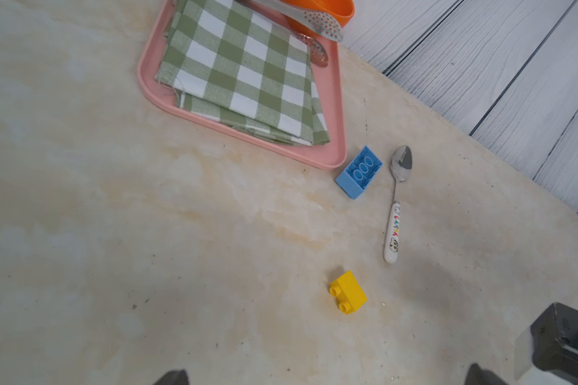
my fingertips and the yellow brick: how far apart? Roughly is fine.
18 cm
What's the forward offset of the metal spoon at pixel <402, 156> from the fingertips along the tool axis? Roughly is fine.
34 cm
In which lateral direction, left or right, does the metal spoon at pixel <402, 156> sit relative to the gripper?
Right
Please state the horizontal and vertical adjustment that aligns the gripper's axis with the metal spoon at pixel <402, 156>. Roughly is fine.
Right by 12 cm, down by 3 cm
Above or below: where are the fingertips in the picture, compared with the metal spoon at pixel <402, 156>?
Below
